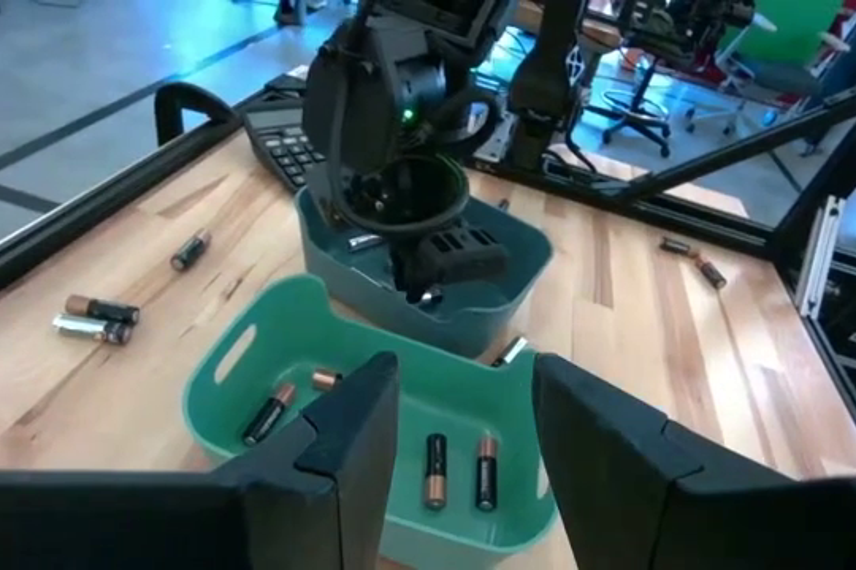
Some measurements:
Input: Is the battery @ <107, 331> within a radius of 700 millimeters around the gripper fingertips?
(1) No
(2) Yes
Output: (2) Yes
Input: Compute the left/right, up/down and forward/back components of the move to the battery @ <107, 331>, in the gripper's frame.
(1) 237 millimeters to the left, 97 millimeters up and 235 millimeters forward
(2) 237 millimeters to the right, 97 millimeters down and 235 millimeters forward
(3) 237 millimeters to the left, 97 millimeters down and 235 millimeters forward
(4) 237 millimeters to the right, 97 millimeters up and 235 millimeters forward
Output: (3) 237 millimeters to the left, 97 millimeters down and 235 millimeters forward
